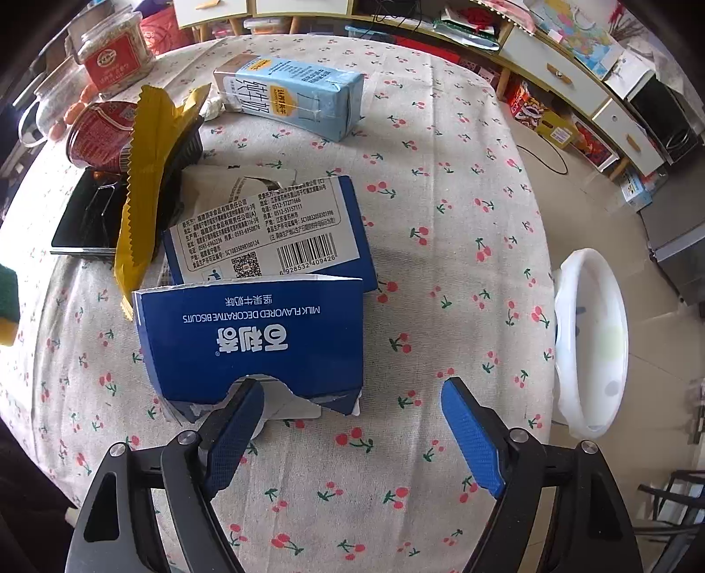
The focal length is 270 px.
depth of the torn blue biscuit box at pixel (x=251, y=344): 9.5 cm
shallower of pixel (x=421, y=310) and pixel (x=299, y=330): Pixel (x=299, y=330)
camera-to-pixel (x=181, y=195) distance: 13.5 cm
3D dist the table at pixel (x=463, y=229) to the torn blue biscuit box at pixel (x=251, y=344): 14.5 cm
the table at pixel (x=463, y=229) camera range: 16.3 cm
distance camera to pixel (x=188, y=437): 6.7 cm
